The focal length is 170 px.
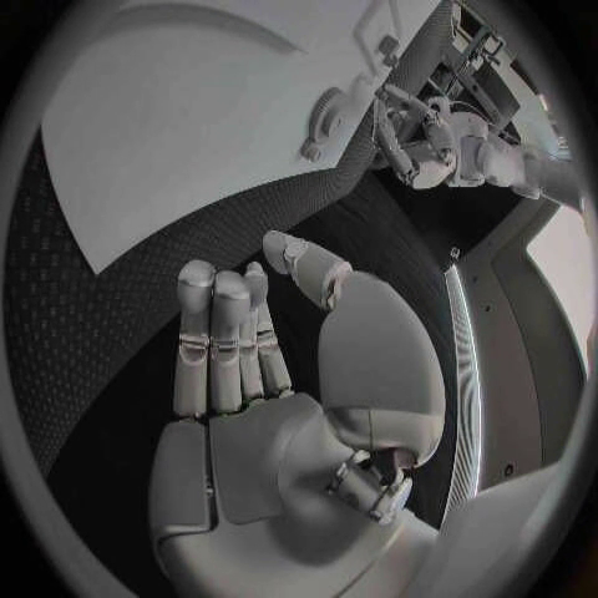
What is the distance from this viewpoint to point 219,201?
15.0 centimetres

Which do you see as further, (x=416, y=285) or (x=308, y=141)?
(x=416, y=285)

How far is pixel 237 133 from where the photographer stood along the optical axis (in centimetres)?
10.4

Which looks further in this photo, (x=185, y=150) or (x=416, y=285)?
(x=416, y=285)

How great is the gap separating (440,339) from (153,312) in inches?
76.10

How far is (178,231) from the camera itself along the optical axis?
12.8 cm

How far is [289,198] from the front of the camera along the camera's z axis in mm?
269

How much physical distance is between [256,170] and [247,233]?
9.1 centimetres

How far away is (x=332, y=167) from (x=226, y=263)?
0.882 feet

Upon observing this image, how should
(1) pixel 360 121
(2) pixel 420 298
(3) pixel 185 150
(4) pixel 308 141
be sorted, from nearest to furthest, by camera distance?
(3) pixel 185 150, (4) pixel 308 141, (1) pixel 360 121, (2) pixel 420 298

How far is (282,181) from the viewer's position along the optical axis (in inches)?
8.65

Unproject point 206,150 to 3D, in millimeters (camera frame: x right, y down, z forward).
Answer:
(-66, -85, 94)

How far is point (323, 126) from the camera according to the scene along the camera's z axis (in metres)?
0.16

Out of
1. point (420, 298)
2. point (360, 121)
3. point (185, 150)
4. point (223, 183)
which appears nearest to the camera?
point (185, 150)

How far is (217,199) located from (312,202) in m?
0.27

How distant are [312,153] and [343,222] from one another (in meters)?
1.41

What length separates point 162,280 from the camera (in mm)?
143

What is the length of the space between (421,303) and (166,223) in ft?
5.89

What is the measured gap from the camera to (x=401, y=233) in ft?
5.47

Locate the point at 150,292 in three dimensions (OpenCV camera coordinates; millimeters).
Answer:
(-150, -3, 133)

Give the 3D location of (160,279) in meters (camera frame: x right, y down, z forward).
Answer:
(-0.140, -0.014, 0.139)

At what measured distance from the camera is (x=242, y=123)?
10.0 cm

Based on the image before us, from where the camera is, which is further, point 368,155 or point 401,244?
point 401,244
